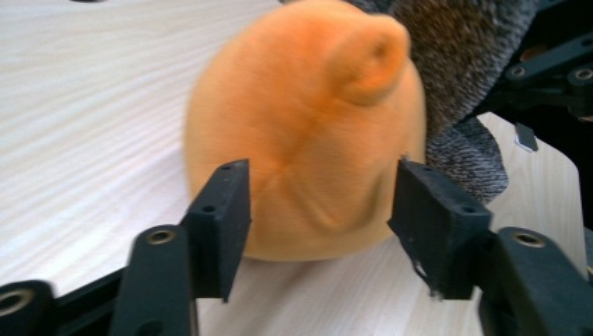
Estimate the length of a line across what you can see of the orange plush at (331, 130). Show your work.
True size ≈ 9.0 cm
Edges: (185, 130), (424, 130)
Apparent size = 424 - 185 = 239 px
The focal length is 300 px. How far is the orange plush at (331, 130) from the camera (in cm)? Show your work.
Depth = focal length × true size / apparent size = 300 × 9.0 / 239 = 11.3 cm
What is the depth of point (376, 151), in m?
0.106
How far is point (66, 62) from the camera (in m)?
0.237
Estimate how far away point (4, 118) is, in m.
0.189
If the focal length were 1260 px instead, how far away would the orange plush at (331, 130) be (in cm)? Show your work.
Depth = focal length × true size / apparent size = 1260 × 9.0 / 239 = 47.4 cm
